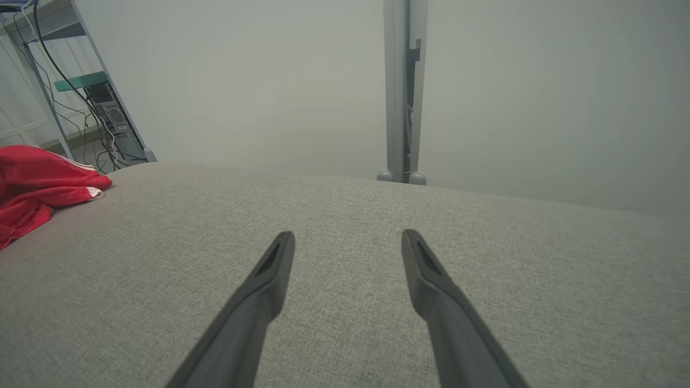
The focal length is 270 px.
In camera coordinates, the grey post located at (401, 91) has a depth of 52.8 centimeters.
In camera coordinates, point (635, 62) has a depth of 35.8 centimeters.
In camera coordinates, point (183, 244) has a depth of 25.3 centimeters.
